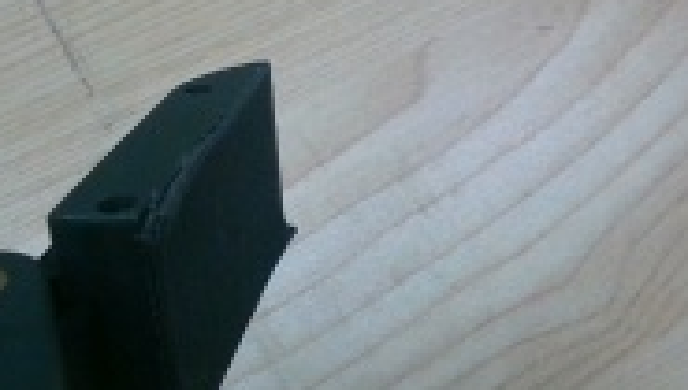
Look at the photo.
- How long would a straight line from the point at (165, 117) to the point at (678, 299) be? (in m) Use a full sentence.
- The straight-line distance between the point at (165, 117) and the point at (678, 299) is 0.105 m.
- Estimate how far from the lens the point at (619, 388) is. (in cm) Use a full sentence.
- The point at (619, 388) has a depth from the camera of 14.3 cm.
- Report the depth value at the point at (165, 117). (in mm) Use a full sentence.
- Seen from the camera, the point at (165, 117) lies at a depth of 96 mm.
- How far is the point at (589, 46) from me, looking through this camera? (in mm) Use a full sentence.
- The point at (589, 46) lies at roughly 185 mm from the camera.
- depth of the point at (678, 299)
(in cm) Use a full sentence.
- The z-distance from the camera to the point at (678, 299) is 15.0 cm.
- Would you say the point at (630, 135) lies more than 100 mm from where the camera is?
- Yes
